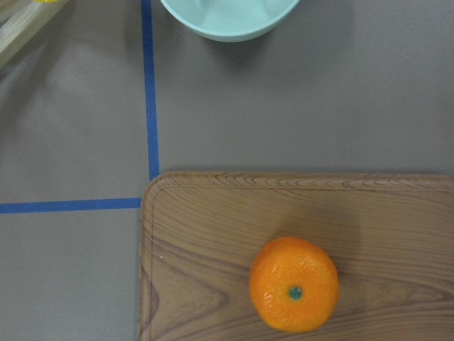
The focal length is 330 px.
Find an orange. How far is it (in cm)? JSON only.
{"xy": [294, 280], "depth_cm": 24.5}
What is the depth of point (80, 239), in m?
0.319
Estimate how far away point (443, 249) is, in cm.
28.2
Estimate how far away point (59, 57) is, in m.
0.327
